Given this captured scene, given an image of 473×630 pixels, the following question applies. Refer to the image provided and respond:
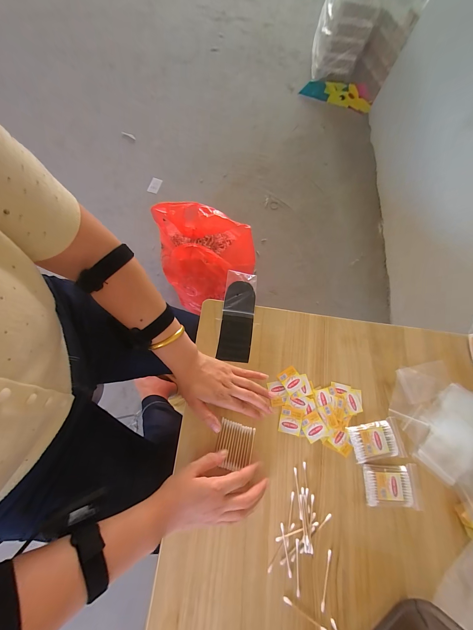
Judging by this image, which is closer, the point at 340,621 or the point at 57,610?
the point at 57,610

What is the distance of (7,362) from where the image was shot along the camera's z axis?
0.627 ft

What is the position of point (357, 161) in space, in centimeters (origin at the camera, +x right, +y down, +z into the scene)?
(65.4, -82.9, 134.0)

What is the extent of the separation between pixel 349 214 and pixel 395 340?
956 millimetres

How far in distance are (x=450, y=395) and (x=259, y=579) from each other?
453mm

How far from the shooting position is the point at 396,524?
394mm

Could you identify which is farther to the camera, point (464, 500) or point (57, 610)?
point (464, 500)

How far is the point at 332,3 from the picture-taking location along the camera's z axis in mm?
1261

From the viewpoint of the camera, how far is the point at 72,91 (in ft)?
4.009

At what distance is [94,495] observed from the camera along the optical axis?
31.9 centimetres

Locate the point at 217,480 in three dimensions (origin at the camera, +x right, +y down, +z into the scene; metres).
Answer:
(-0.027, 0.239, 0.359)

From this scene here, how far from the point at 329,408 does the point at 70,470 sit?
0.451m

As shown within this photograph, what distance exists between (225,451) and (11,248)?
37.1 centimetres

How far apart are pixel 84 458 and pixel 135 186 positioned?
1206mm

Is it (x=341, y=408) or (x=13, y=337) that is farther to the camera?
(x=341, y=408)

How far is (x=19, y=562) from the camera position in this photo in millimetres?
251

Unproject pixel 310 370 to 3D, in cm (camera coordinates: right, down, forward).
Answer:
(14.3, 10.7, 48.1)

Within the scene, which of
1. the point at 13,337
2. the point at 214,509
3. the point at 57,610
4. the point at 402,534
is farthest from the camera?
the point at 402,534

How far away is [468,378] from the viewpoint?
0.494m

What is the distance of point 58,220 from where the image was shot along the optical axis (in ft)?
0.782

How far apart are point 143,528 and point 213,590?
17.1cm

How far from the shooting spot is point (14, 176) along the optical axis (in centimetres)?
19.8

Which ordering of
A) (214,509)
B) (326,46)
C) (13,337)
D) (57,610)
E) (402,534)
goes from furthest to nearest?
(326,46) > (402,534) > (214,509) > (57,610) > (13,337)
